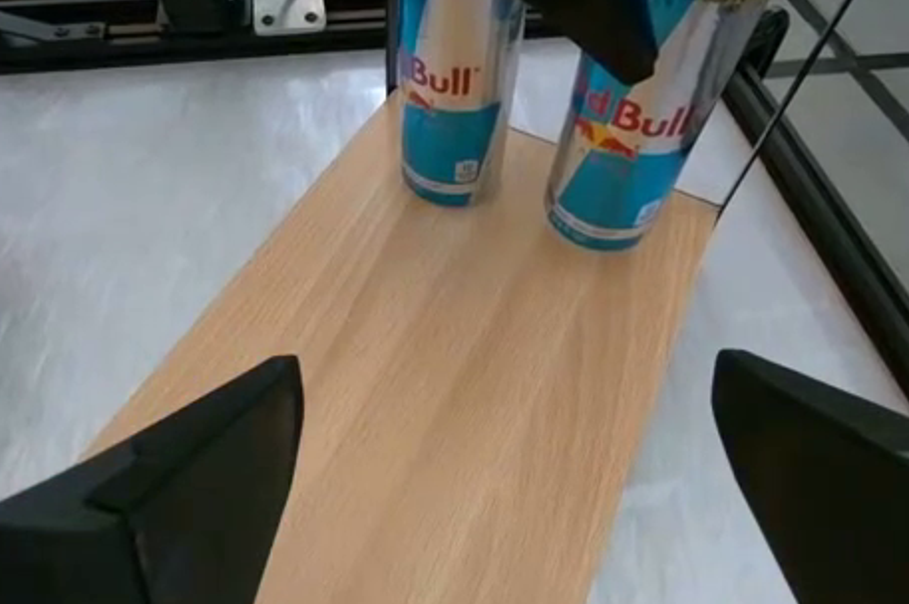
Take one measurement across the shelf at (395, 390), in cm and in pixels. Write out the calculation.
Physical size ≈ 19.8 cm
Edges: (195, 322), (627, 470)
Size in pixels = sqrt((627 - 195)^2 + (470 - 322)^2) = 457 px
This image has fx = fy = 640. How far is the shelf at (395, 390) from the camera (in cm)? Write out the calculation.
Depth = focal length * physical size / size in pixels = 640 * 19.8 / 457 = 27.7 cm
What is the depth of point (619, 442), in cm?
26.5
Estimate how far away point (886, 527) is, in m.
0.069
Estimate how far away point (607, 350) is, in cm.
28.8
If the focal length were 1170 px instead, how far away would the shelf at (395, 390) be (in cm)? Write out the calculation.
Depth = focal length * physical size / size in pixels = 1170 * 19.8 / 457 = 50.7 cm
